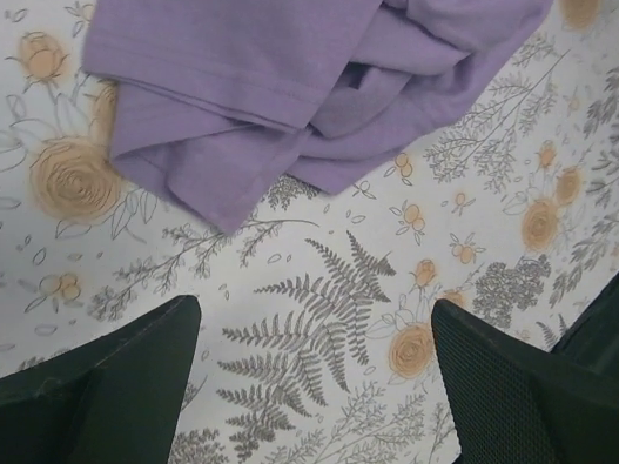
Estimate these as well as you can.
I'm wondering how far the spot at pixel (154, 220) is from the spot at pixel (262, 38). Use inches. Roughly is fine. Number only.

4

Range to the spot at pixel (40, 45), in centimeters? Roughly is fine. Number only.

21

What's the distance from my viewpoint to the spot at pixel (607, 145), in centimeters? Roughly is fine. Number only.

38

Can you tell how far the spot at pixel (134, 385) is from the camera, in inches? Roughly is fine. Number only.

4

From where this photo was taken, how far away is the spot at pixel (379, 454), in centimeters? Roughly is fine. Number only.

33

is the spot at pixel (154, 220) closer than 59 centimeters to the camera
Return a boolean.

true

